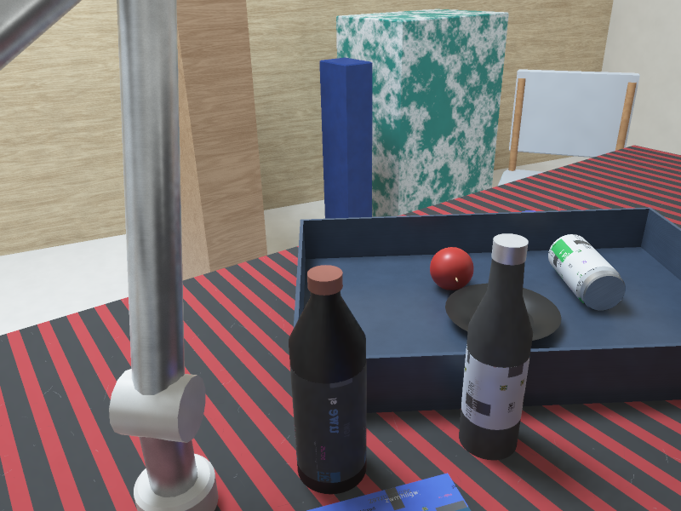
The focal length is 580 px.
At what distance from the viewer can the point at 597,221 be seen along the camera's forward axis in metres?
1.00

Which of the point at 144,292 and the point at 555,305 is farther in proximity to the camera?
the point at 555,305

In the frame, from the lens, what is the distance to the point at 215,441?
0.62m

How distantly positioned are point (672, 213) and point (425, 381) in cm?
80.8

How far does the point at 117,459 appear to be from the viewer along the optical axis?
0.60 metres

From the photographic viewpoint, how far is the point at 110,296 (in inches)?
95.62

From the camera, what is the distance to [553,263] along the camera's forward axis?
3.006 ft

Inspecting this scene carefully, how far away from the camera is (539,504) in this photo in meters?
0.54

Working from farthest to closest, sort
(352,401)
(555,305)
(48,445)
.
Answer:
(555,305)
(48,445)
(352,401)

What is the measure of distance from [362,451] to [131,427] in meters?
0.21

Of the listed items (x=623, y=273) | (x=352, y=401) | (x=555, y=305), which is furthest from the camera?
(x=623, y=273)

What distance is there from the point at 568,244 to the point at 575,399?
0.31m

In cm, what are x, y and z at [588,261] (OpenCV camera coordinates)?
(35.8, 0.8, 84.1)

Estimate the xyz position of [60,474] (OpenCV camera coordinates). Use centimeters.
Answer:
(-28.2, 22.0, 58.6)

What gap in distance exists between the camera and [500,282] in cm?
52.1

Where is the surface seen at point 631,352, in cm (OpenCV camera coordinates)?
(31.7, 10.5, 63.5)

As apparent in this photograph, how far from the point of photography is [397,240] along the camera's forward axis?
1001mm

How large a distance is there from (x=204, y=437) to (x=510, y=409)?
0.32 meters

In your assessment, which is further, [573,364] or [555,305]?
[555,305]

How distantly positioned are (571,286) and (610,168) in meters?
0.72

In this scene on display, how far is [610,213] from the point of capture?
994 mm

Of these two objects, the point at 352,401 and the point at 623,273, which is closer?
the point at 352,401

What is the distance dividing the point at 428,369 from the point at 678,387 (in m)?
0.29
